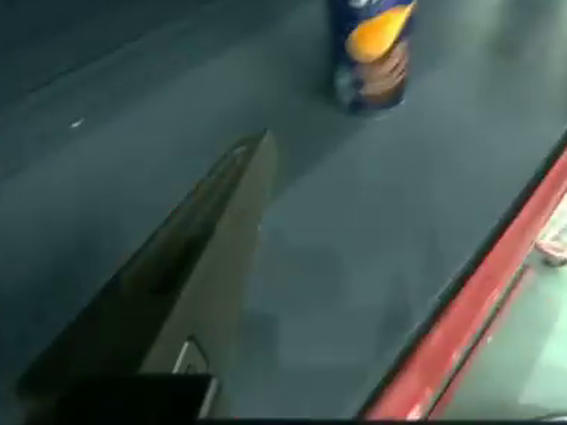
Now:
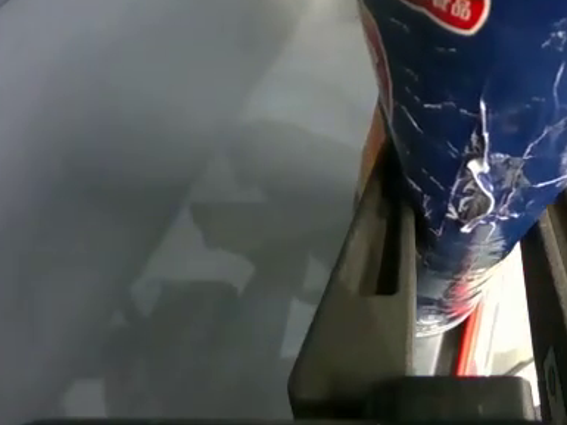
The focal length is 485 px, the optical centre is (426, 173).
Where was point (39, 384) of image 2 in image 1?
[297, 172]
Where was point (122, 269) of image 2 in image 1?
[343, 138]
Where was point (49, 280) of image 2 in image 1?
[309, 131]
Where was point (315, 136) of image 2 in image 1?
[458, 107]
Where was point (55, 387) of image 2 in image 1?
[303, 175]
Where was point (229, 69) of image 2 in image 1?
[420, 61]
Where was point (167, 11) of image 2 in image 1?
hidden
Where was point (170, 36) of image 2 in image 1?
hidden
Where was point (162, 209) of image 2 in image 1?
[369, 118]
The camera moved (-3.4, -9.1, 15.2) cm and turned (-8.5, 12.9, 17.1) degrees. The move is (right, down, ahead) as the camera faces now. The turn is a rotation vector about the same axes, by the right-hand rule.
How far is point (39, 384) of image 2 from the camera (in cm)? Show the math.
Match in image 1: (297, 172)
Lens distortion: small
Without the rotation = (297, 172) rotated by (8.5, -12.9, -17.1) degrees = (166, 156)
Parallax in y = 156 - 384 = -228 px
Pixels from centre = 156 - 173 = -17 px
Depth = (focal length · move down - pixels from centre · move ahead) / parallax = (485 · (-9.1) - (-17) · 15.2) / (-228) = (-4413.5 - (-258.4)) / (-228) = -4155.1 / (-228) = 18.2 cm
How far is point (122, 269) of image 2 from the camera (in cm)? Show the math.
Match in image 1: (343, 138)
Lens distortion: small
Without the rotation = (343, 138) rotated by (8.5, -12.9, -17.1) degrees = (204, 106)
Parallax in y = 106 - 269 = -163 px
Pixels from centre = 106 - 173 = -67 px
Depth = (focal length · move down - pixels from centre · move ahead) / parallax = (485 · (-9.1) - (-67) · 15.2) / (-163) = (-4413.5 - (-1018.4)) / (-163) = -3395.1 / (-163) = 20.8 cm
